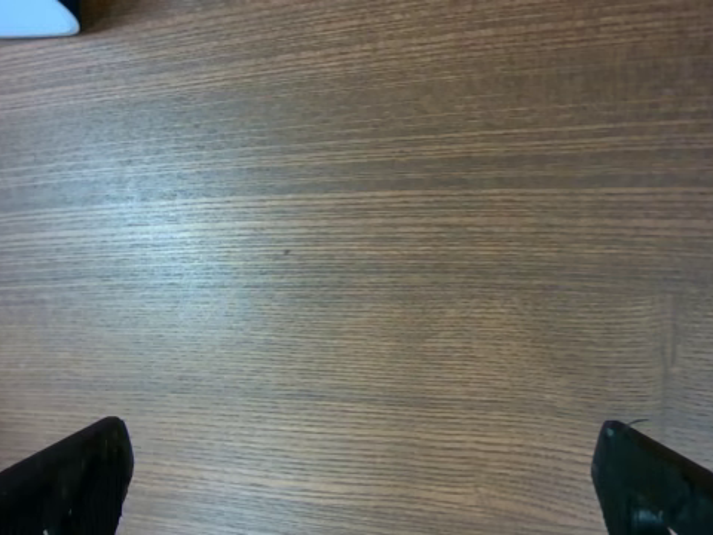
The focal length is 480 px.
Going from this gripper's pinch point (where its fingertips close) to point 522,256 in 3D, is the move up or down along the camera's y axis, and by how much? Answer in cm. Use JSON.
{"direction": "up", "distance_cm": 4.0}

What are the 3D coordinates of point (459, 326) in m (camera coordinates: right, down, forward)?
(0.047, 0.026, 0.217)

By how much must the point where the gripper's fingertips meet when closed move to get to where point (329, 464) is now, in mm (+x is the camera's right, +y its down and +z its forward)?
(-14, 61, 140)

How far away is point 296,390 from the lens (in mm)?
237

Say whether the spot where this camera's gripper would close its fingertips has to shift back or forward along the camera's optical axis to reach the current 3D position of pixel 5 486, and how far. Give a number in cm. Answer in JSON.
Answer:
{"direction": "back", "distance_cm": 2.9}

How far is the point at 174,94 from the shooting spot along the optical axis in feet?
0.807

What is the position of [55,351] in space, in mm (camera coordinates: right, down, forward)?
(-168, 47, 269)

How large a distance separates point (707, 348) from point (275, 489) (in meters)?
0.206

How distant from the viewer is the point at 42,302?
0.270 m

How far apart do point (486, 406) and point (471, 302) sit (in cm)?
4.7

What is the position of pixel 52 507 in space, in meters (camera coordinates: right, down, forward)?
(-0.046, 0.036, 0.073)

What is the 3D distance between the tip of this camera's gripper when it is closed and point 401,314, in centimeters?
13.1

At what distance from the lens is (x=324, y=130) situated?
0.228m

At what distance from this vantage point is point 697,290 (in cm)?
19.4

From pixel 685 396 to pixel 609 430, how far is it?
141 mm

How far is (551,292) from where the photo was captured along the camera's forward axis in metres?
0.207

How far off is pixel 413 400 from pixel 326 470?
0.057 meters

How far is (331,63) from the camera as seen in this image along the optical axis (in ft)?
0.743

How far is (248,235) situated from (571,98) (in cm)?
15.9

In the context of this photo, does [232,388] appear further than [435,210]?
Yes

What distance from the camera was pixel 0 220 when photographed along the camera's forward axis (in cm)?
27.5

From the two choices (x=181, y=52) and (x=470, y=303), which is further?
(x=181, y=52)

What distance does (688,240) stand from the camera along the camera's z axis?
0.194 m

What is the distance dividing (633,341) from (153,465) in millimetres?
244
